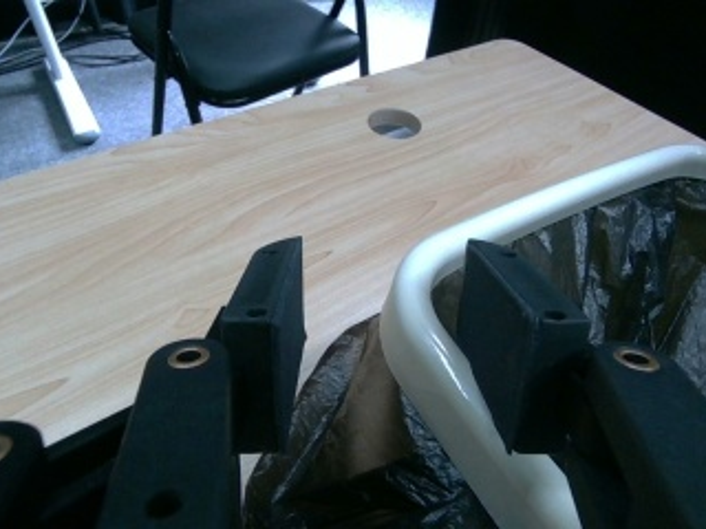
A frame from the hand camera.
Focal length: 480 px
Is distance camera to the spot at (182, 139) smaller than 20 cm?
no
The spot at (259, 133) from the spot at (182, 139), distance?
66 mm
